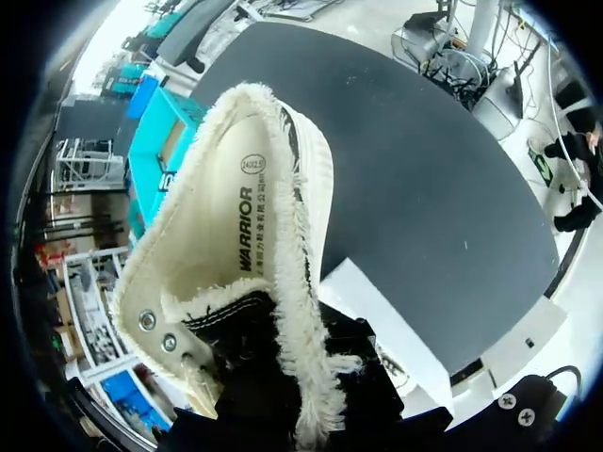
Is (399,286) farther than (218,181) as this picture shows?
Yes

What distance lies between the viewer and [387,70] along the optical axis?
0.283 m

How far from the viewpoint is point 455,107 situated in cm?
24.4

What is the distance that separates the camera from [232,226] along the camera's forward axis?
99mm

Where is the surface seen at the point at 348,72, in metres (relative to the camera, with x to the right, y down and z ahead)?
(0.086, -0.336, 0.316)

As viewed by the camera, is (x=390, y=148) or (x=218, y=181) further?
(x=390, y=148)

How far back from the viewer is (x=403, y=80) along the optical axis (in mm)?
276

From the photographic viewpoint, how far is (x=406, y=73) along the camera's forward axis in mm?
270

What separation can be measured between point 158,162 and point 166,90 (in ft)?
0.923

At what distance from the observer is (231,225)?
0.326 ft

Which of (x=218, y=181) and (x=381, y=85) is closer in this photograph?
(x=218, y=181)

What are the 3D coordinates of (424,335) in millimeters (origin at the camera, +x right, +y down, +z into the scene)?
(231, 205, 304)

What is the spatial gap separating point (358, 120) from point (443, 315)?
406mm

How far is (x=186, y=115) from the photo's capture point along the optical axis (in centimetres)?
32.9

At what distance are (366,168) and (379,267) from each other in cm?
18.0

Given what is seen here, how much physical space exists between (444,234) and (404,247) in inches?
3.05

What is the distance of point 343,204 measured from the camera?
35.5cm

